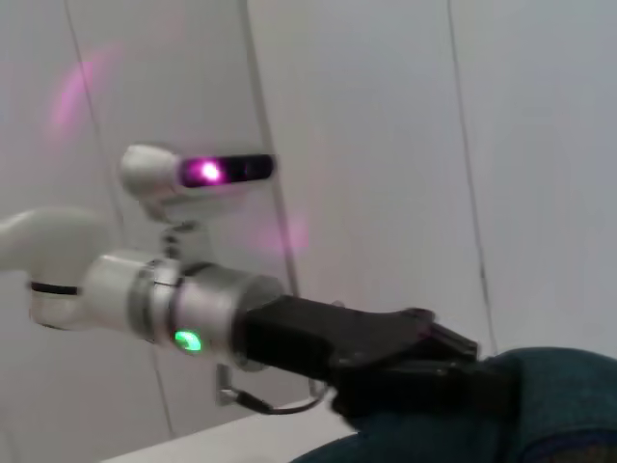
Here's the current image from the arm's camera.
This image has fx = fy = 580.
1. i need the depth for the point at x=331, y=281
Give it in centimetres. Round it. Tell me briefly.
The camera is separated from the point at x=331, y=281 by 119 centimetres.
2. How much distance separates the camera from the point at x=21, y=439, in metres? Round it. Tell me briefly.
The depth of the point at x=21, y=439 is 1.40 metres.
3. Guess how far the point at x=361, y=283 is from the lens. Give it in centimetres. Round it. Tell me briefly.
In camera coordinates, the point at x=361, y=283 has a depth of 102 centimetres.
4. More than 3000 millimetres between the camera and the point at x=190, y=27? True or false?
False
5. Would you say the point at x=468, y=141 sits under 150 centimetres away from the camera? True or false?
True
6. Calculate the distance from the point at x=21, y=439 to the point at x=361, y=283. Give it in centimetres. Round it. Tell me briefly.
The point at x=21, y=439 and the point at x=361, y=283 sit about 96 centimetres from each other.
